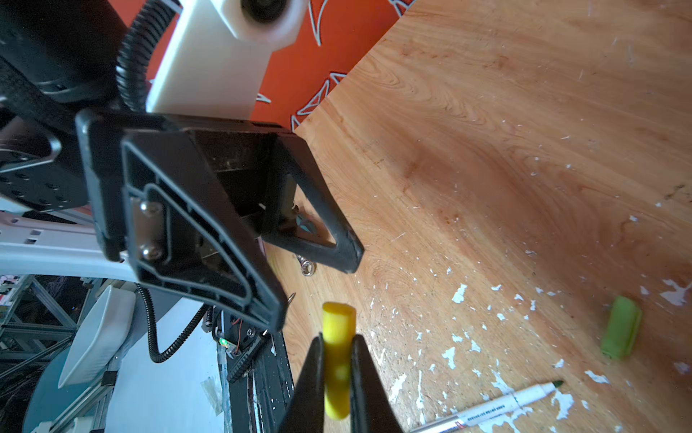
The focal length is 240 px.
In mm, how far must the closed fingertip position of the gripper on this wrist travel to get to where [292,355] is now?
278

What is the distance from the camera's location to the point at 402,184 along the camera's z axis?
345 millimetres

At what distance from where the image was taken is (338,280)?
339 millimetres

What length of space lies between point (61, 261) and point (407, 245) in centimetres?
40.8

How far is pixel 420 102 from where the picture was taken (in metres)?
0.393

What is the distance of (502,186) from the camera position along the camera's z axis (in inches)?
10.61

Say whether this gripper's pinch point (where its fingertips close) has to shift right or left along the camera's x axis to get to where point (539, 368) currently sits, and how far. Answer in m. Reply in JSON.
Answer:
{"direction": "right", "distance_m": 0.164}

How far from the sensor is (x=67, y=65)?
12.2 centimetres

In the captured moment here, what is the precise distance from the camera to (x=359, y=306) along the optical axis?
0.306 metres

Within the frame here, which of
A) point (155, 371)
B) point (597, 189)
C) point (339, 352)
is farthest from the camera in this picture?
point (155, 371)

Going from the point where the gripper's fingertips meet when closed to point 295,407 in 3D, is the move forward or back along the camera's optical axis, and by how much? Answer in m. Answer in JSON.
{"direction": "back", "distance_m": 0.033}

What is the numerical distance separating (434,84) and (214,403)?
58.1 cm

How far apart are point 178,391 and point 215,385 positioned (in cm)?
10.9

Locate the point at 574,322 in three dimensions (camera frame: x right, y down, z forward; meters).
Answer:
(0.191, 0.086, 0.196)

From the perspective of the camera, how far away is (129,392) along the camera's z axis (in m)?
0.517

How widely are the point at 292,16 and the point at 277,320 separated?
0.120 m

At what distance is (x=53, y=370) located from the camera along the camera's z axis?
0.873 metres

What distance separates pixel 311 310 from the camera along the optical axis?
0.344 m

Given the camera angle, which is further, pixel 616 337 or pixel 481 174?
pixel 481 174

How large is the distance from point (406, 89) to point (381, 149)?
116 mm

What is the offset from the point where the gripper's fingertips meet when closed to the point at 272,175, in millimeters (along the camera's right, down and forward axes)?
(-39, -69, 52)

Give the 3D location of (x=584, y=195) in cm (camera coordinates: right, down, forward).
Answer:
(23.0, -1.2, 22.5)

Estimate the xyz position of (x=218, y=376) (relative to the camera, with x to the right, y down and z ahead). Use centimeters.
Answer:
(-19.3, 25.2, 39.0)

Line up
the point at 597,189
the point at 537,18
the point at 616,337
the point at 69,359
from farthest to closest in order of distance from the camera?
the point at 69,359
the point at 537,18
the point at 597,189
the point at 616,337

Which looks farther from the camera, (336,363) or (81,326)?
(81,326)

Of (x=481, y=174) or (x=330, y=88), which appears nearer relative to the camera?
(x=481, y=174)

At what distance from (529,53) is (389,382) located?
41.6 centimetres
